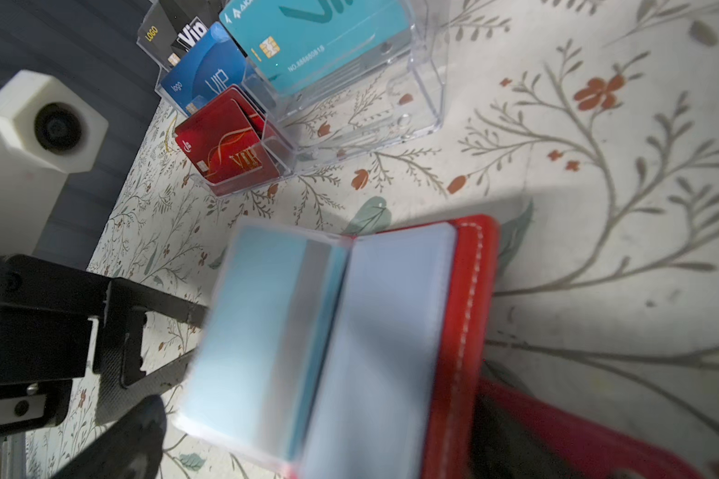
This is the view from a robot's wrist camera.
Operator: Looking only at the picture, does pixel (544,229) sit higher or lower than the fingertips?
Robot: higher
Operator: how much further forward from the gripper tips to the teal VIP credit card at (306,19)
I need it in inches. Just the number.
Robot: 4.8
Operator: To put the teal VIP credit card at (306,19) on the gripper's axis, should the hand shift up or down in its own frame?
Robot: up
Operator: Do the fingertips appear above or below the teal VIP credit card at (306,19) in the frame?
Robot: below
